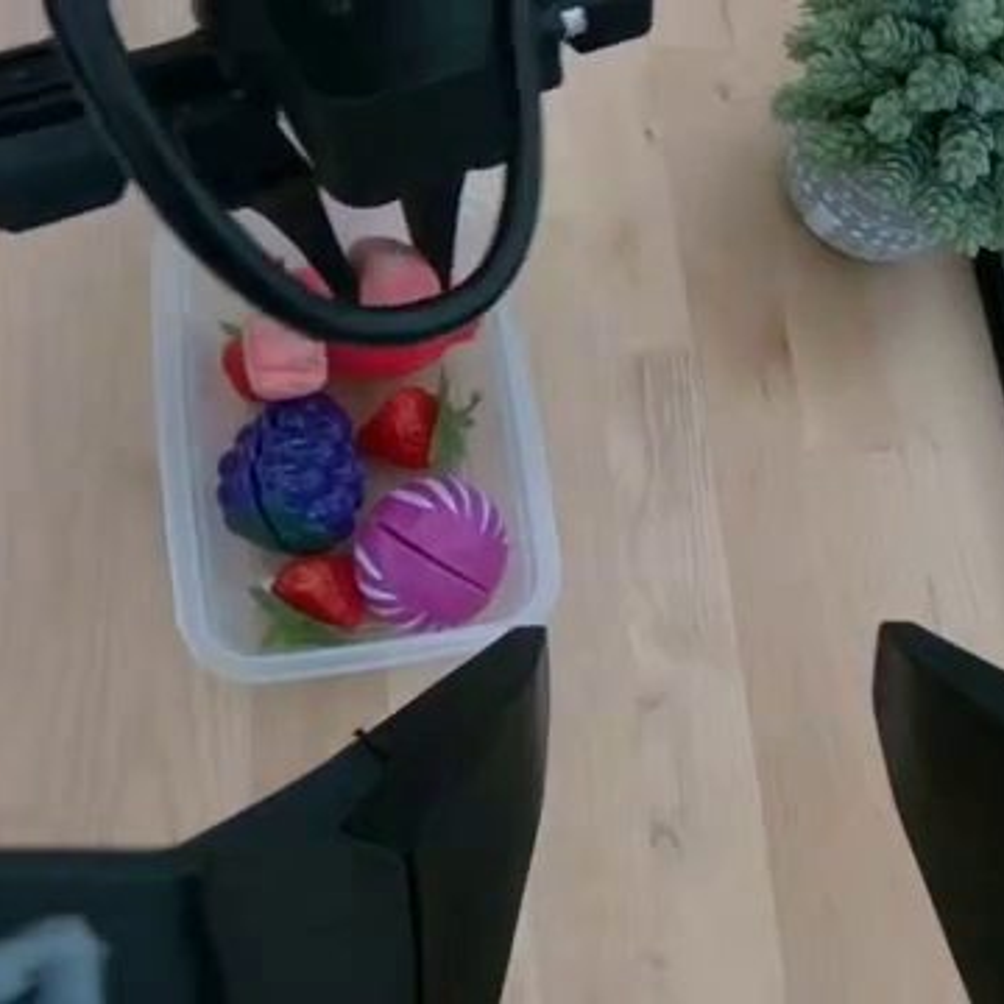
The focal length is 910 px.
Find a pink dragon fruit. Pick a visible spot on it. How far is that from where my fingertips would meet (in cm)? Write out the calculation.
Where the fingertips would meet: pixel (711, 663), depth ≈ 10.9 cm
Pink dragon fruit: pixel (430, 553), depth ≈ 30.4 cm
Forward = object depth - fingertip depth = 30.4 - 10.9 = 19.5 cm
Right of the fingertips ≈ -7.5 cm
Down from the fingertips ≈ -0.4 cm
Straight-line distance = √(forward² + right² + down²) = √(19.5² + (-7.5)² + (-0.4)²) = 20.9 cm
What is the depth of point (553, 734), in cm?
34.3
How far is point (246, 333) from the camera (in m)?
0.311
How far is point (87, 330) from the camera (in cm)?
34.0
